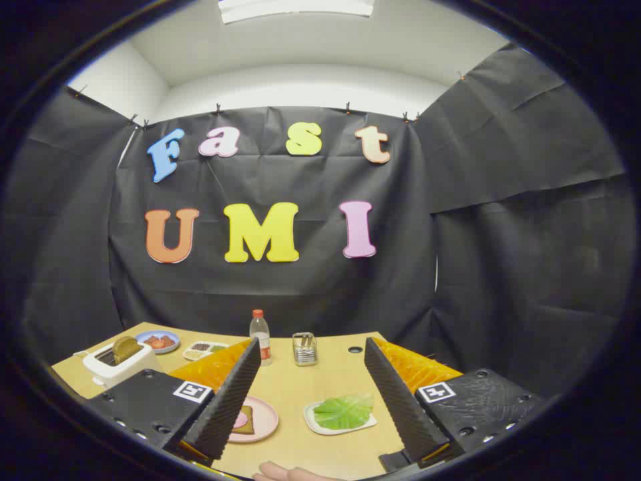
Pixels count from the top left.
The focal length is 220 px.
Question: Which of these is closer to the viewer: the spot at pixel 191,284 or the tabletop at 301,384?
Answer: I'd say the tabletop at 301,384.

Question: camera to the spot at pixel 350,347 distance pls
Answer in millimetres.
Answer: 727 millimetres.

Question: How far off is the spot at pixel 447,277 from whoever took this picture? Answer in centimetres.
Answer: The depth is 91.9 centimetres.

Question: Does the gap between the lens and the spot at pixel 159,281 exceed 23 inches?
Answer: Yes

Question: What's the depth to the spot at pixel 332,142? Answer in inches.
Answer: It's 42.5 inches away.

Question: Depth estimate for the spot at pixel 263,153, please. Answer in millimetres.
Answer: Estimated at 1020 millimetres.

